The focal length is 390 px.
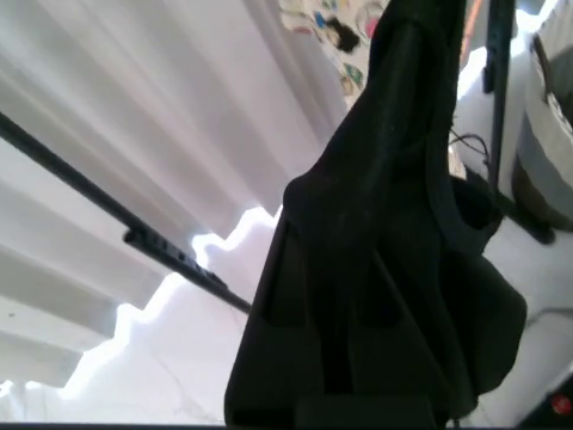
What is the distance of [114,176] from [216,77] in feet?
1.232

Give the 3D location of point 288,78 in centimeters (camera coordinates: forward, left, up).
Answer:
(106.8, -0.5, 37.7)

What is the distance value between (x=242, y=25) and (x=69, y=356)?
1209 millimetres

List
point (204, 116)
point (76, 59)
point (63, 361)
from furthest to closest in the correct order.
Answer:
1. point (63, 361)
2. point (204, 116)
3. point (76, 59)

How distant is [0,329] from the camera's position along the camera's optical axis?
3.614 ft

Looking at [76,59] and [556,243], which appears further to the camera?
[556,243]

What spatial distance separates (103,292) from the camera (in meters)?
1.223

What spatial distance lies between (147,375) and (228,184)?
68.1cm

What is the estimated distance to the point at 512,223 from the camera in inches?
42.93

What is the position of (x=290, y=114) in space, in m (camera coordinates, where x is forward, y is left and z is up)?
(1.148, -0.013, 0.298)

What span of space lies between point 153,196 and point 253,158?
1.035ft

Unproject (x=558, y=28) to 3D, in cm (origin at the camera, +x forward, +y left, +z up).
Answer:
(84.5, -59.1, 40.7)

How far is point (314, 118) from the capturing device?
1.211 metres

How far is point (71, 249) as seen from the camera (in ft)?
3.482

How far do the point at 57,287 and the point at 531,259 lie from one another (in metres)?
1.327

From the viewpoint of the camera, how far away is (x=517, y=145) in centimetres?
98.3

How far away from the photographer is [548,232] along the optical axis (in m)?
1.032

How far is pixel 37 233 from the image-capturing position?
0.983 metres

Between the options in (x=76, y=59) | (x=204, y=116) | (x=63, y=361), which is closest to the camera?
(x=76, y=59)

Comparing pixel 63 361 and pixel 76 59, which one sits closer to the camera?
pixel 76 59

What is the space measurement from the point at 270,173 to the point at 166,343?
0.662m

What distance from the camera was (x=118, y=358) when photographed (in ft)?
4.322

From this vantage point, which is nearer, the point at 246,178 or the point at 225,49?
the point at 225,49
